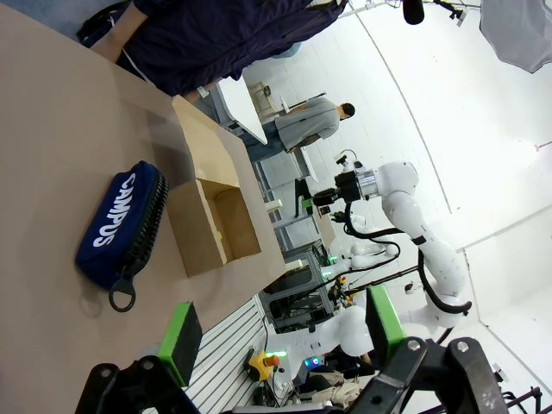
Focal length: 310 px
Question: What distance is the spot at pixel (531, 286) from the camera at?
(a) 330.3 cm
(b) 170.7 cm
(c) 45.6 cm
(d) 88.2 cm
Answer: a

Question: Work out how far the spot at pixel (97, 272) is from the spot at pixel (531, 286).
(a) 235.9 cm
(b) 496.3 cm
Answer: b

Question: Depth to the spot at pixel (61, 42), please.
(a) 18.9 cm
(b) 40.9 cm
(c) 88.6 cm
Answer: b

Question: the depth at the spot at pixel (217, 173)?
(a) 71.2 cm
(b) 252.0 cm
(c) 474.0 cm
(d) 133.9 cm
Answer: a

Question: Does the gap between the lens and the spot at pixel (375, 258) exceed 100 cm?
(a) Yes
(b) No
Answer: a

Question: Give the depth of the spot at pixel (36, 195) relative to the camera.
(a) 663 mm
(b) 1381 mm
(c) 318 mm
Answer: c

